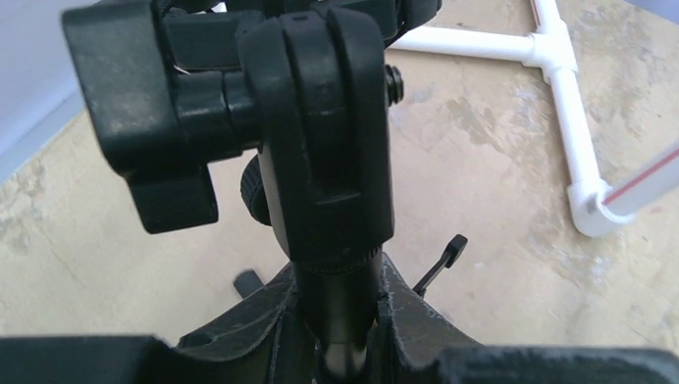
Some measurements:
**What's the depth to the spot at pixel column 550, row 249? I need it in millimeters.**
361 mm.

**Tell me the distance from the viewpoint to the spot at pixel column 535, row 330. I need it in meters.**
0.330 m.

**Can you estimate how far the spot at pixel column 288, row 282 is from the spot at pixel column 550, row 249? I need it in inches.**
12.7 in.

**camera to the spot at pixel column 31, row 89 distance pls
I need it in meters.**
0.376 m.

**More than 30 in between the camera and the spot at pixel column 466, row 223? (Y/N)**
N.

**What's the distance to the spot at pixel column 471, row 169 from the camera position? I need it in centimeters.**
39.1 cm.

